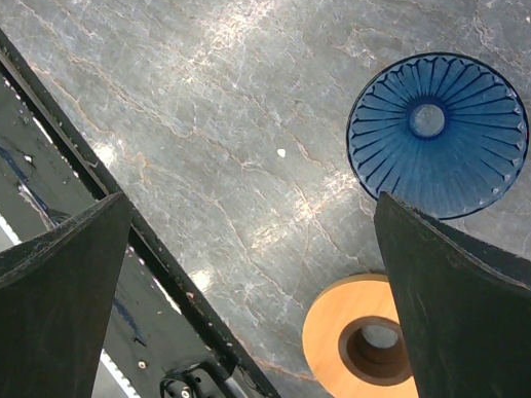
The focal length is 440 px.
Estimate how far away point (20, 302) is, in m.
0.081
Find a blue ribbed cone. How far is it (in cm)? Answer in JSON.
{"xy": [439, 119], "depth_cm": 31.4}
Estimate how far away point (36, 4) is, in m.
0.405
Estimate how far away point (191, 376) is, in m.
0.436
